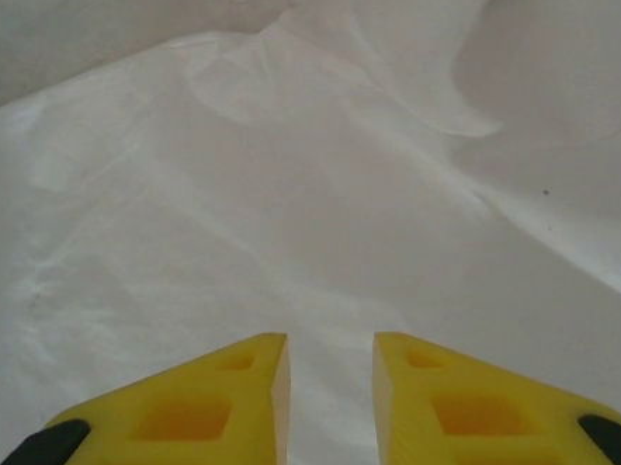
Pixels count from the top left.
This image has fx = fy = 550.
- Identify whether the white cloth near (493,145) is left or right of the gripper in the image.
- Right
- Along the gripper's pointing direction, would the white cloth lie beyond a 6.2 centimetres advance?
- Yes
